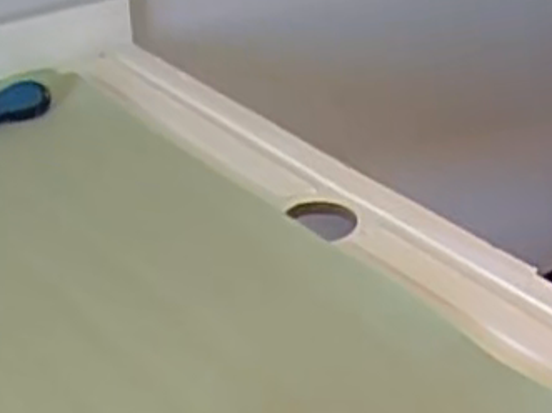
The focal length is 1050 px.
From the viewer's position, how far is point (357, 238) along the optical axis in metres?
0.769

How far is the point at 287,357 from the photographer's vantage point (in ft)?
2.097

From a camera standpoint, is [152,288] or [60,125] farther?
[60,125]

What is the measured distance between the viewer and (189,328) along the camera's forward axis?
668 millimetres

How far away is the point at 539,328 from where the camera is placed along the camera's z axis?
66.6 cm

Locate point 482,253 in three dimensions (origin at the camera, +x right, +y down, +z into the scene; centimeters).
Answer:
(14.7, 3.4, 74.0)

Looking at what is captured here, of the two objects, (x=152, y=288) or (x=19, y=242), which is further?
(x=19, y=242)

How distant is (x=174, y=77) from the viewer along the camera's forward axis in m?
1.015

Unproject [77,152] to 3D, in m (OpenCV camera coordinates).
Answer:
(-0.170, -0.046, 0.905)

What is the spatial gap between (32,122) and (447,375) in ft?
1.591

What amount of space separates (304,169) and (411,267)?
155 millimetres

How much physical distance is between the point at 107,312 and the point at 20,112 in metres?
0.329

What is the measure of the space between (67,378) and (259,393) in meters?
0.116

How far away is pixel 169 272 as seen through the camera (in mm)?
713

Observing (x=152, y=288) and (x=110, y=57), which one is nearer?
(x=152, y=288)

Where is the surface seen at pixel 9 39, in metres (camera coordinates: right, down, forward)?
(-0.253, -0.159, 1.007)

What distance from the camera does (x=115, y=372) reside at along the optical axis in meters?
0.636

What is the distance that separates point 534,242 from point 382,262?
122.4 cm

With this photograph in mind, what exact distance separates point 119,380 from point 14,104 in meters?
0.398

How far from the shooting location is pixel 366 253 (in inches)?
29.35

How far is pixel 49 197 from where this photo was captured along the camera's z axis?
84.6 centimetres

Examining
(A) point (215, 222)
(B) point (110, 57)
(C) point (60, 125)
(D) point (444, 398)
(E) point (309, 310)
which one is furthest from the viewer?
(B) point (110, 57)

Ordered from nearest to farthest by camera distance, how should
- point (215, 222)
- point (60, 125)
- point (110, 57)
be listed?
point (215, 222) → point (60, 125) → point (110, 57)
